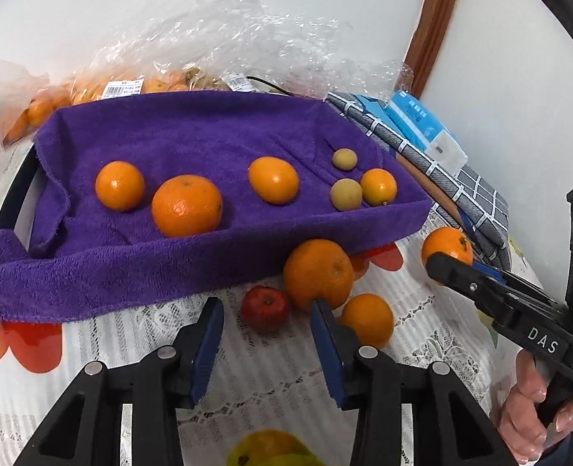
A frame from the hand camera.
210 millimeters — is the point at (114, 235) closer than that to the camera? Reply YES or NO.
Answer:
YES.
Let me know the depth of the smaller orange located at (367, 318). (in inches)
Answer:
About 4.6 inches.
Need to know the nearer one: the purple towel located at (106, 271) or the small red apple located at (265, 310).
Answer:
The purple towel.
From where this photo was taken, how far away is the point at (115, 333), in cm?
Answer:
About 9.8 centimeters.
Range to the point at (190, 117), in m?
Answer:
About 0.239 meters.
